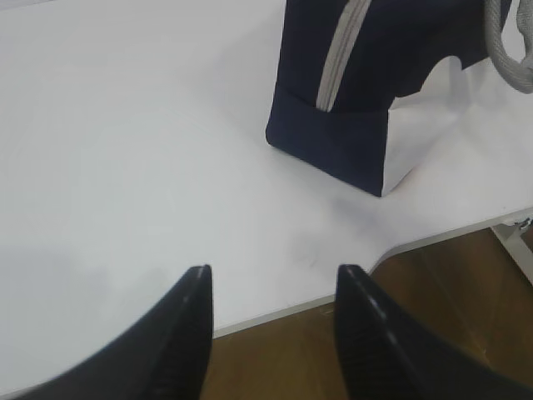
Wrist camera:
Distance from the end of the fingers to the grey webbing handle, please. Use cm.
About 29.5 cm
